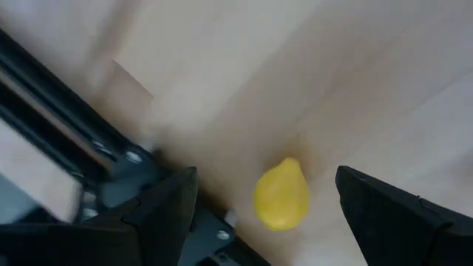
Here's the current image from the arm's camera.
The yellow lemon, left or right of the fingertips, and how much, in cm? Positive means left.
-2.0
How much further along its pointing direction must the tool tip go to reach the level of the yellow lemon, in cm?
5.0
